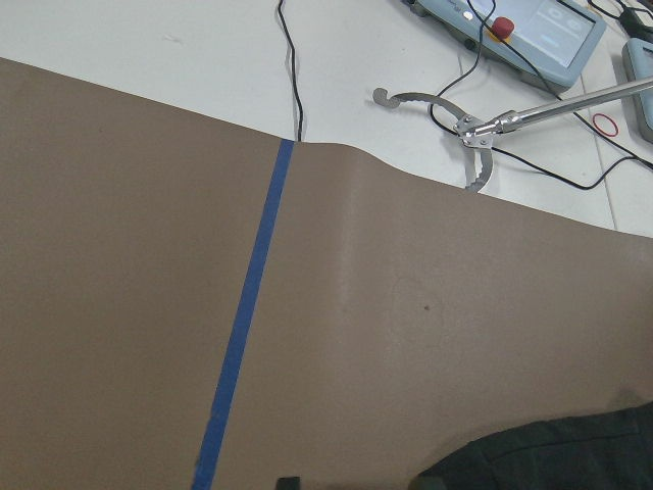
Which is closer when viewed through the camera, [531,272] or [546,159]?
[531,272]

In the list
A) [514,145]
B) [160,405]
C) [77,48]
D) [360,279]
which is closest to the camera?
[160,405]

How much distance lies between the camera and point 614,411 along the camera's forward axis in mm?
323

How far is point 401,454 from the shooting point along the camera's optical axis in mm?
277

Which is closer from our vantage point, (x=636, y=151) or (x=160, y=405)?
(x=160, y=405)

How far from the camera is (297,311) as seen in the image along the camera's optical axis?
0.304m

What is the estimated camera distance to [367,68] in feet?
1.975

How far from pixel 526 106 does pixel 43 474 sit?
0.660m

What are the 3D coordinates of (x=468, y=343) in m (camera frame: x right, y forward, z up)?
(0.097, 0.324, -0.065)

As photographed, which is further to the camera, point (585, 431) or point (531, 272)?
point (531, 272)

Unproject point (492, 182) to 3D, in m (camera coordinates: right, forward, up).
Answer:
(0.195, 0.561, 0.077)

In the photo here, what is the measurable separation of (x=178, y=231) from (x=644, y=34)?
0.886 meters

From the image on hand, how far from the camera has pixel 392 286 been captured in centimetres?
33.1

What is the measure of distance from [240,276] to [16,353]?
0.128 meters

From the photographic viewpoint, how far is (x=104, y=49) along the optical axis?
51.1 cm

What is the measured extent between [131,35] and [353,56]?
0.868ft

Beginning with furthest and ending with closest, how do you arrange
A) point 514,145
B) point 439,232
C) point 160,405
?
point 514,145 > point 439,232 > point 160,405

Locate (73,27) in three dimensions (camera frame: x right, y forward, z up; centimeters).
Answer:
(-27.5, 51.4, 24.0)

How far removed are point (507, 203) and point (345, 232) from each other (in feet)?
0.492

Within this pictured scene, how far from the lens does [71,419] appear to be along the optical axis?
0.804ft

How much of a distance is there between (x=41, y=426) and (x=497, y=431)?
0.261m

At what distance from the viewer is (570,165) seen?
0.612 meters

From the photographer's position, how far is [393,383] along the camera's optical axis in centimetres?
29.7
